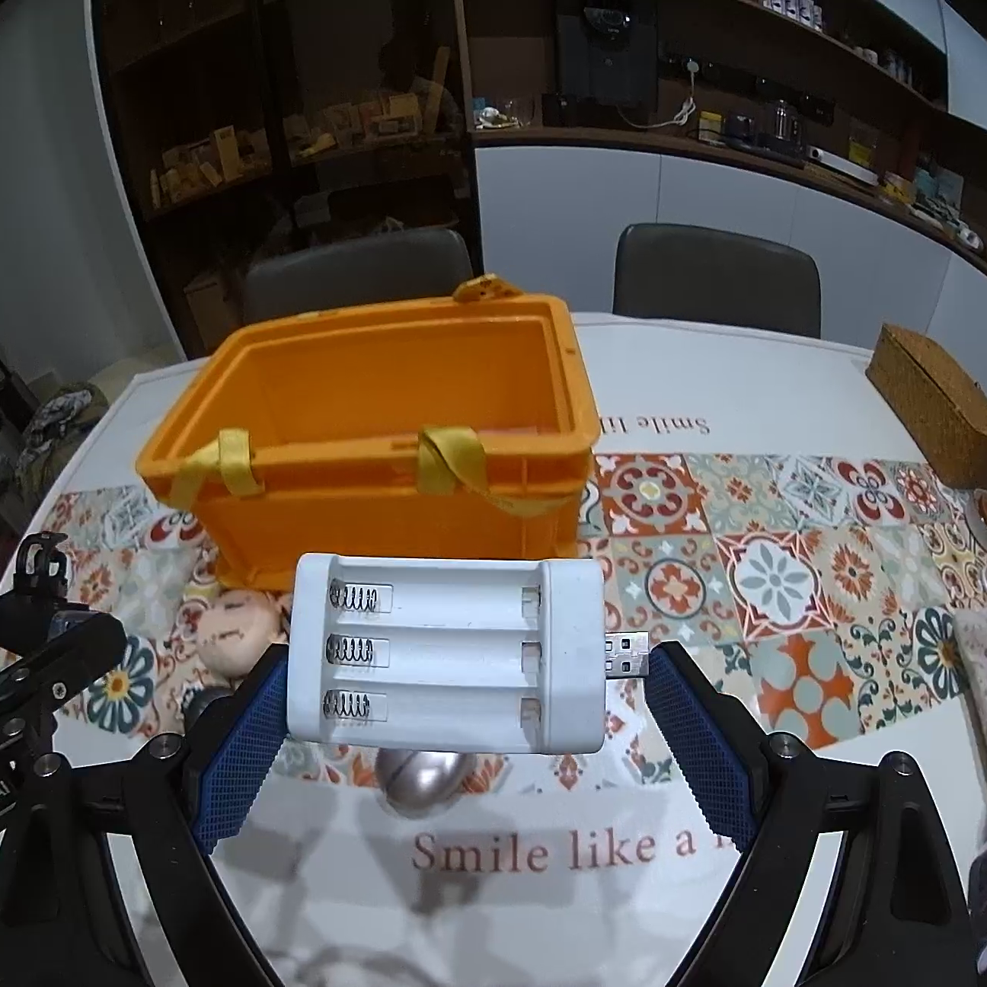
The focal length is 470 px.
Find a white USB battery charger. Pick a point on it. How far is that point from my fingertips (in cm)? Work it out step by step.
Where the fingertips would meet: at (478, 651), depth: about 12.9 cm
White USB battery charger: at (405, 651), depth: about 10.8 cm
Forward = object depth - fingertip depth = 10.8 - 12.9 = -2.1 cm
Right of the fingertips: about -1.7 cm
Down from the fingertips: about -0.6 cm
Distance = sqrt(forward^2 + right^2 + down^2) = sqrt((-2.1)^2 + (-1.7)^2 + (-0.6)^2) = 2.8 cm
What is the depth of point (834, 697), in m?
0.256
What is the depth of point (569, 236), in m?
0.858
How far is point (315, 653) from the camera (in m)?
0.102
